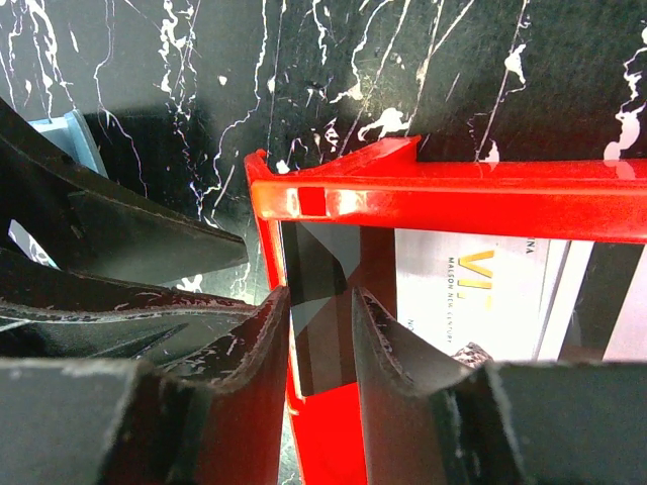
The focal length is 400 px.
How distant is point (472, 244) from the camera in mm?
146

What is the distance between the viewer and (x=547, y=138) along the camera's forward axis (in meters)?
0.13

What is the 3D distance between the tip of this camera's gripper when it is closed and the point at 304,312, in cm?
1.2

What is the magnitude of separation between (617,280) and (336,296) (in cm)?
9.7

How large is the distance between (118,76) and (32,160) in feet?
0.33

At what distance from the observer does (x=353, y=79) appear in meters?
0.16

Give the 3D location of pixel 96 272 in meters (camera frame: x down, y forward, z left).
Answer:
(0.011, 0.170, 0.100)

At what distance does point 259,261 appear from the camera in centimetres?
21.3

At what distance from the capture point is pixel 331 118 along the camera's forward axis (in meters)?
0.17

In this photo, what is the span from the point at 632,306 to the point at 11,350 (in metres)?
0.20

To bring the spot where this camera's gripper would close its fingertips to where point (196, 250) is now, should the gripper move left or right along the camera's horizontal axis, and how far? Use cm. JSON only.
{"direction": "left", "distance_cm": 5.8}

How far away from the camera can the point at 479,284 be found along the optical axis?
150 mm

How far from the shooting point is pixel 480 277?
14.9 cm

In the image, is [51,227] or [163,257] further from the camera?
[163,257]

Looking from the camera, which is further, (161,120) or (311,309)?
(161,120)

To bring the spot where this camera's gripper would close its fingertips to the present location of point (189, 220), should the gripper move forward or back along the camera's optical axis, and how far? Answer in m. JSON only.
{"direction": "forward", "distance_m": 0.027}

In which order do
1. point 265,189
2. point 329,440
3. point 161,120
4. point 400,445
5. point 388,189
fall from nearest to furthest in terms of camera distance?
point 400,445 < point 388,189 < point 265,189 < point 329,440 < point 161,120

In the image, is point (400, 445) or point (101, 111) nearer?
point (400, 445)

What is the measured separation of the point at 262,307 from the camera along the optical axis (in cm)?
12.1

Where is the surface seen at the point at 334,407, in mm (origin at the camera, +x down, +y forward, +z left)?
(69, 168, -3)

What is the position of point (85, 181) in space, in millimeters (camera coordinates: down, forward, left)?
(-25, 147, 91)

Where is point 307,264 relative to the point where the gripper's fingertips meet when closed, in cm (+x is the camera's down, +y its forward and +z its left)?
(-1.3, 0.1, 0.6)

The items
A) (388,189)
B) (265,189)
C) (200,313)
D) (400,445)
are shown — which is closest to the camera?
(400,445)

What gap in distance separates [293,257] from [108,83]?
15.8 centimetres

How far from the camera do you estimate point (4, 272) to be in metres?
0.10

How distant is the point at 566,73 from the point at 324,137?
9.1cm

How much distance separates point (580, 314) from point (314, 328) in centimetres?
9.7
